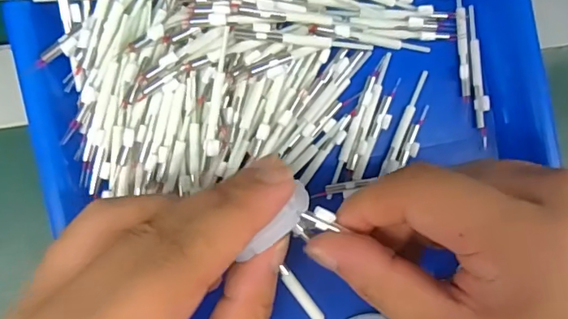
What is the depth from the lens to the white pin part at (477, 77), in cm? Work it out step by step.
Edges: (474, 8), (483, 144)
Actual span across the line of sight ≈ 7.5 cm
Span in the image = sqrt((483 - 474)^2 + (144 - 8)^2) = 136 px
Focal length ≈ 490 px
Distance = focal length * actual span / span in the image = 490 * 7.5 / 136 = 27.0 cm
